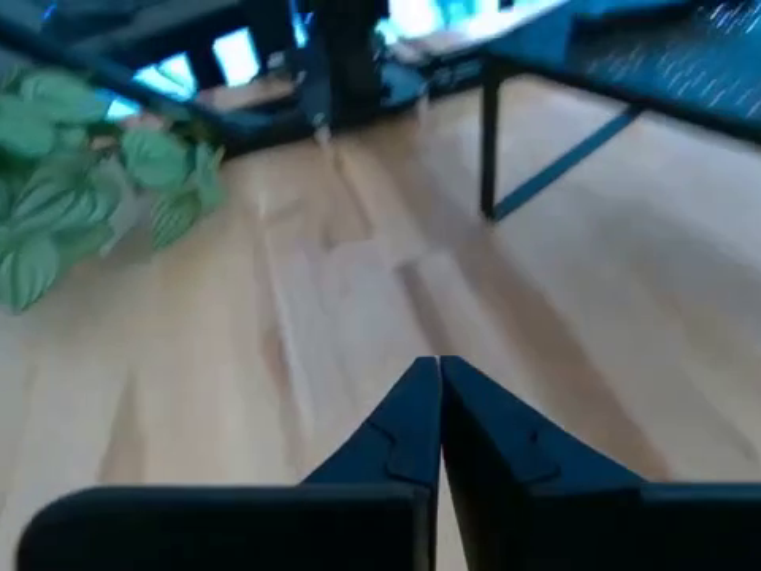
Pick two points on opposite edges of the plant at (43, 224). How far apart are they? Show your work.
Physical size ~ 17.7 cm
Edge pixels: (7, 305), (100, 98)
Size in pixels = sqrt((100 - 7)**2 + (305 - 98)**2) = 227 px
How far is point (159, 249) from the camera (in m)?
0.444
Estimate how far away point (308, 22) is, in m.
0.479
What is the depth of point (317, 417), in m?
0.307
